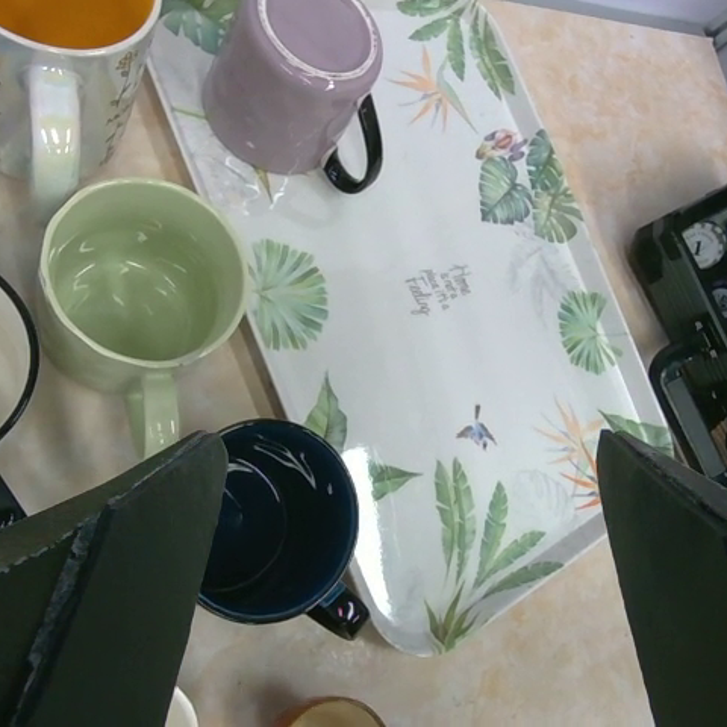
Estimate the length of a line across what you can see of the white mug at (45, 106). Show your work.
True size ≈ 6.8 cm
Opposite edges: (45, 43), (45, 214)
Apparent size = 214 - 43 = 171 px
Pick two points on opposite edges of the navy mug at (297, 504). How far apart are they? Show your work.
True size ≈ 8.4 cm
Opposite edges: (282, 620), (307, 431)
Apparent size = √((307 - 282)² + (620 - 431)²) = 191 px
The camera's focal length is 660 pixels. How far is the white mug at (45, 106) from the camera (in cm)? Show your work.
Depth = focal length · true size / apparent size = 660 · 6.8 / 171 = 26.2 cm
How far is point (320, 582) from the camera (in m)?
0.299
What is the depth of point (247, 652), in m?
0.352
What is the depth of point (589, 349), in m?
0.536
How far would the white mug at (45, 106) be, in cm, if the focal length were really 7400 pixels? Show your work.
Depth = focal length · true size / apparent size = 7400 · 6.8 / 171 = 294.3 cm
